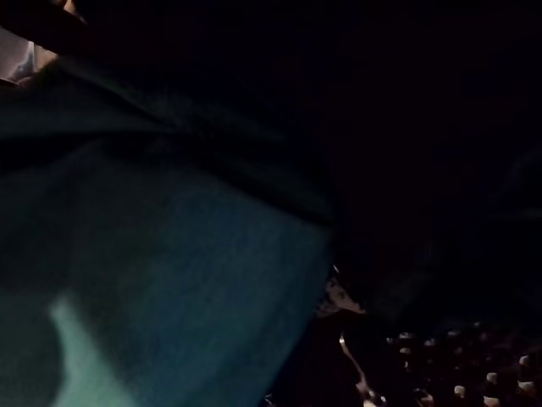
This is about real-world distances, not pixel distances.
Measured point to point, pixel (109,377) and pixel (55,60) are 0.07 m apart.
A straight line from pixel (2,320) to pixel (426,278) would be 0.10 m long.
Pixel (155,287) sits 0.06 m from the camera.
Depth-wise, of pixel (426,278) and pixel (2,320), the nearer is pixel (2,320).
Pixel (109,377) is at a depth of 0.05 m.
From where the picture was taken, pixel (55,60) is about 0.06 m away.
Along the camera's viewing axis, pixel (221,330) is 0.06 m out.
